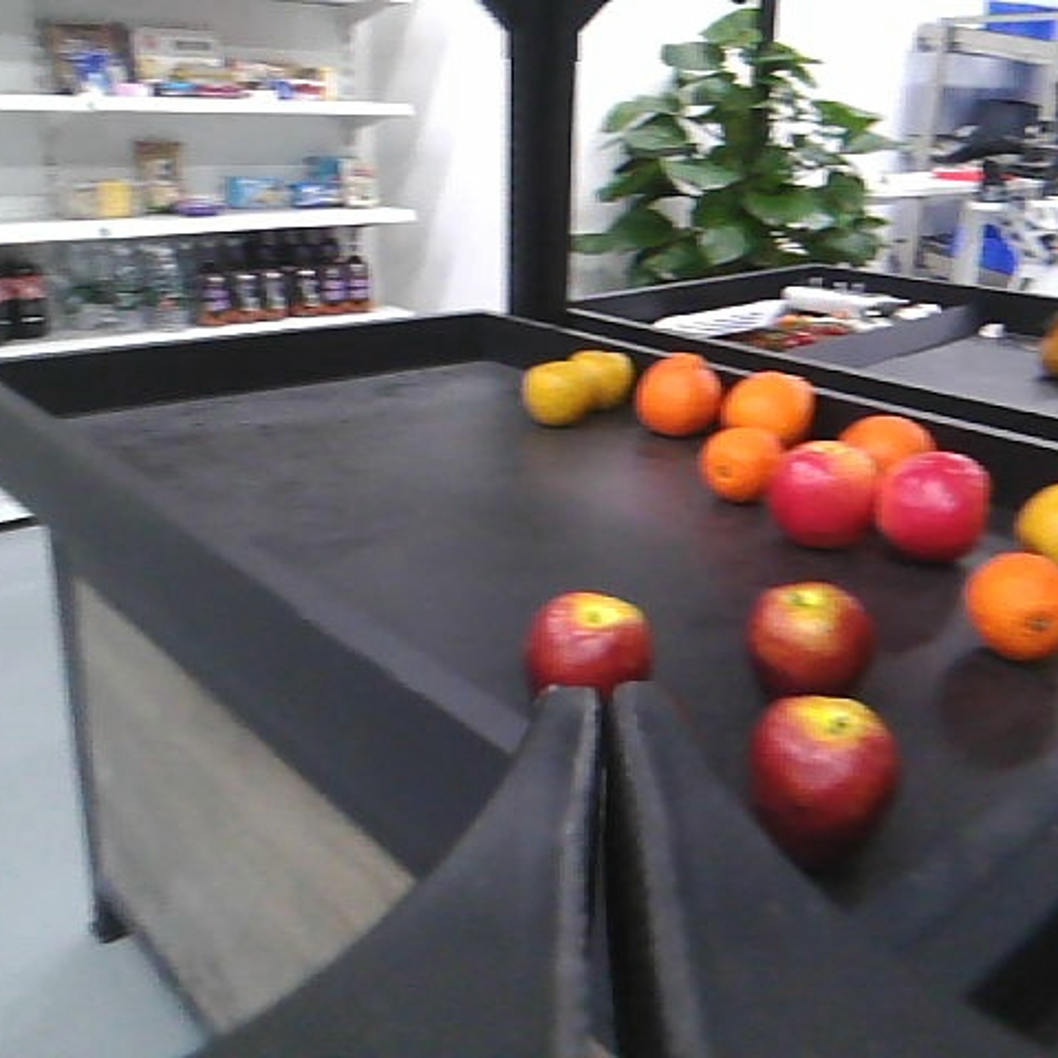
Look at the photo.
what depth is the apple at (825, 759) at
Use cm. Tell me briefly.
The depth of the apple at (825, 759) is 50.3 cm.
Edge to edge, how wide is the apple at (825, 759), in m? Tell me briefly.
The apple at (825, 759) has a width of 0.069 m.
